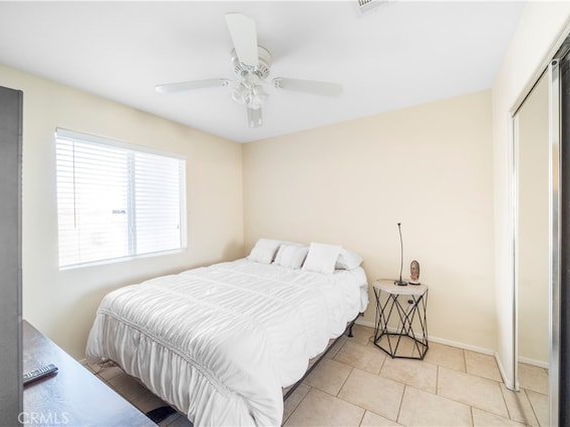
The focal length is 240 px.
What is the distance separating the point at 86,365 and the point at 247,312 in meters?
1.77

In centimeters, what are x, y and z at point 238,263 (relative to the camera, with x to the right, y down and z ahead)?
(-60, 65, 312)

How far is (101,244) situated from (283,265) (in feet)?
6.23

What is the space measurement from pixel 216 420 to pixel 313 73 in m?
2.37

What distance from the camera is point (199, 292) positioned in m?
2.01

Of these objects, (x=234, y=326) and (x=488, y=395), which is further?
(x=488, y=395)

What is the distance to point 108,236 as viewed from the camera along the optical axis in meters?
2.48

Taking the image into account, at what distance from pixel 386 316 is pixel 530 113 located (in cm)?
222

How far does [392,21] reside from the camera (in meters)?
1.44

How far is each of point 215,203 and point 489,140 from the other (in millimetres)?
3289

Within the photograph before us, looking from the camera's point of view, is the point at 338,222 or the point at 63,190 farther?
the point at 338,222

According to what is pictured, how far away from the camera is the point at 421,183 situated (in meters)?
2.53

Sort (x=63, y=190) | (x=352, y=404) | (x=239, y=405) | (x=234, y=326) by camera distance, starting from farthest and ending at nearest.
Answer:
(x=63, y=190) > (x=352, y=404) > (x=234, y=326) > (x=239, y=405)

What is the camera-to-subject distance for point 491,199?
221 centimetres

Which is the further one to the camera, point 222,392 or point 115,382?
point 115,382

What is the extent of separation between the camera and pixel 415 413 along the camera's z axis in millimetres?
1608

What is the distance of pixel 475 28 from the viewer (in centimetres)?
149

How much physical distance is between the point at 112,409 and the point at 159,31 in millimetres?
1948

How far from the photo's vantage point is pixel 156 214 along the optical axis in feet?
9.54

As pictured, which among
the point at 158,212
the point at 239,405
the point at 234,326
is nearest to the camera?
the point at 239,405

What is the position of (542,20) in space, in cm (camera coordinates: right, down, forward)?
(124, -93, 112)

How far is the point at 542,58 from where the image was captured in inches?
45.1

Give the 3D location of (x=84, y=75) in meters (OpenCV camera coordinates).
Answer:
(-1.63, -1.12, 2.00)
